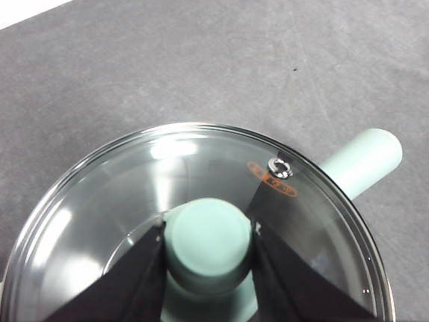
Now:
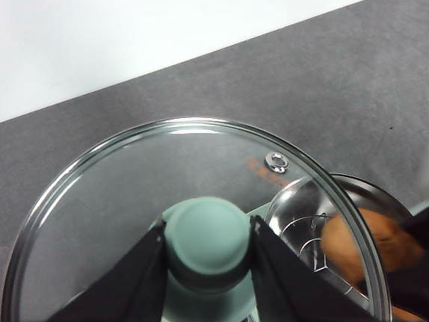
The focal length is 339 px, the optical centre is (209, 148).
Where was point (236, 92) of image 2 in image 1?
[81, 56]
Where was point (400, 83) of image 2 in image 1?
[299, 15]
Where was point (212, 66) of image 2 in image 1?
[45, 29]
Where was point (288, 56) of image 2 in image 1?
[154, 3]
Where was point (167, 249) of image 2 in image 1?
on the gripper
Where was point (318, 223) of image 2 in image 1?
hidden
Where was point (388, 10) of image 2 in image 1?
out of view
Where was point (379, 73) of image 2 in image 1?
[272, 8]
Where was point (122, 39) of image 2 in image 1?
out of view
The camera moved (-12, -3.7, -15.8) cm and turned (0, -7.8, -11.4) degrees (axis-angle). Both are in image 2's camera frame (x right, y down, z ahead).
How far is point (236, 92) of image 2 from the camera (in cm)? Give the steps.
In image 1: (81, 56)
Lens distortion: small
Corrected for the turn = (81, 56) rotated by (0, 7.8, 11.4) degrees = (151, 41)
Shift in x = 151 - 236 = -85 px
Pixels from centre = 151 - 209 = -58 px
Depth = (focal length · move right - pixels from centre · move ahead) / shift = (339 · (-12) - (-58) · (-15.8)) / (-85) = (-4068 - 916.4) / (-85) = -4984.4 / (-85) = 58.6 cm
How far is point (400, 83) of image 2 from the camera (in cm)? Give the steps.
In image 1: (299, 15)
Lens distortion: small
Corrected for the turn = (299, 15) rotated by (0, 7.8, 11.4) degrees = (377, 34)
Shift in y = 34 - 83 = -49 px
Pixels from centre = 34 - 148 = -114 px
Depth = (focal length · move down - pixels from centre · move ahead) / shift = (339 · (-3.7) - (-114) · (-15.8)) / (-49) = (-1254.3 - 1801.2) / (-49) = -3055.5 / (-49) = 62.4 cm
